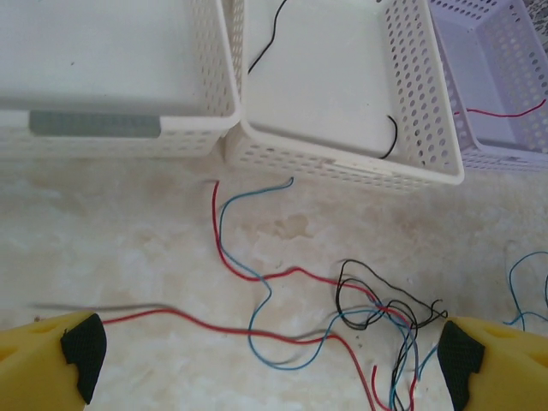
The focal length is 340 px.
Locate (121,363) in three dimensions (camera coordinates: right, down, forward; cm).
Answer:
(-11.3, 11.9, 25.6)

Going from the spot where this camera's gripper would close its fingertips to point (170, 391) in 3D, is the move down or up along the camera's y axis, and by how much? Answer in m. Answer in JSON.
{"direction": "down", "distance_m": 0.110}

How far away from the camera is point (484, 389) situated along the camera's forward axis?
76mm

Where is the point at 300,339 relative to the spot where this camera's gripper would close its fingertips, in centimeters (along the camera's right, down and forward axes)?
(2.9, 9.0, 22.4)

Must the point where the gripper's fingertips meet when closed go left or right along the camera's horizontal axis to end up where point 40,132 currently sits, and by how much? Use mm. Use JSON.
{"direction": "left", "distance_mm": 147}

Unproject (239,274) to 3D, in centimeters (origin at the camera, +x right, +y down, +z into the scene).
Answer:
(-2.7, 6.2, 31.5)

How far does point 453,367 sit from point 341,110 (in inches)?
15.10

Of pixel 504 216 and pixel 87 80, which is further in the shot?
pixel 504 216

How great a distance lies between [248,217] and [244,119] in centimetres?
10.4

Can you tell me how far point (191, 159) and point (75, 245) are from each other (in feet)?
0.419

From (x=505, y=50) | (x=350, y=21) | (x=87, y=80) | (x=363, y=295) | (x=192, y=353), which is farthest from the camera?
(x=505, y=50)

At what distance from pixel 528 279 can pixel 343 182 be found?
328 mm

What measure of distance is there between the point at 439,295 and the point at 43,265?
41.1 centimetres

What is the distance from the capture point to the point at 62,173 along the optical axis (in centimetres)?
28.3

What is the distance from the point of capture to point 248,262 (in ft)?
1.056

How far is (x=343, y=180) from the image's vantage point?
37.5 centimetres

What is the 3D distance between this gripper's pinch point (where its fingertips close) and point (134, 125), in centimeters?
19.3

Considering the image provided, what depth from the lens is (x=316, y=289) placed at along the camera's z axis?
0.341 metres

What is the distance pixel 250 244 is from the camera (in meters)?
0.329

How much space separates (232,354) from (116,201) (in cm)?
16.6

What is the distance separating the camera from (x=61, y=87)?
0.991 ft

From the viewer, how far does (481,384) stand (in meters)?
0.077

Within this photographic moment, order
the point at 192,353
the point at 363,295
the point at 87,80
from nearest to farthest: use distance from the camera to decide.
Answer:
the point at 192,353 < the point at 87,80 < the point at 363,295

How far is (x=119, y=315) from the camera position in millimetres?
266

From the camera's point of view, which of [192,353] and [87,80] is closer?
[192,353]

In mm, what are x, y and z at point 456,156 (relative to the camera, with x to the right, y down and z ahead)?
(206, -57, 365)

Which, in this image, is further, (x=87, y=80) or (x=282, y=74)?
(x=282, y=74)
